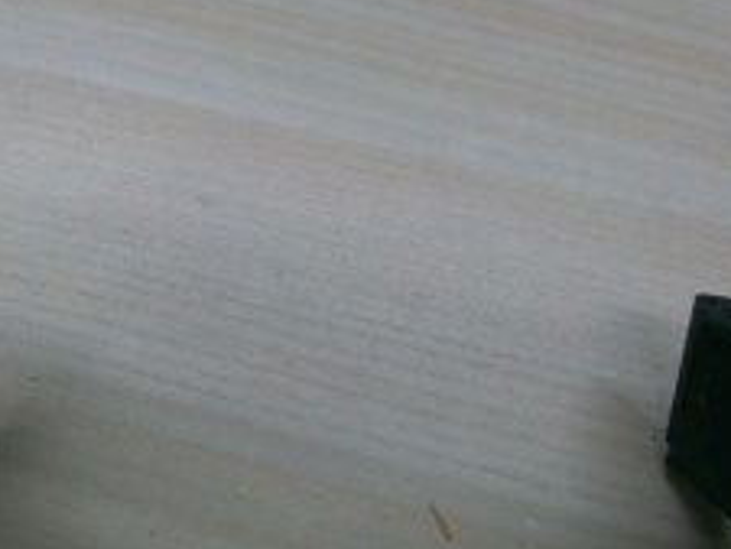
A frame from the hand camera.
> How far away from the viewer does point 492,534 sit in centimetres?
9.6
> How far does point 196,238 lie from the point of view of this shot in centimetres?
11.0
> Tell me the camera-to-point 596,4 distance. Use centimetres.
14.4
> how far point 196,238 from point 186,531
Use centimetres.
4.4
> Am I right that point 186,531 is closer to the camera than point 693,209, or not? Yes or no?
Yes.
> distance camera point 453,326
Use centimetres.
10.9
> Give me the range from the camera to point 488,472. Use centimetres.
10.0
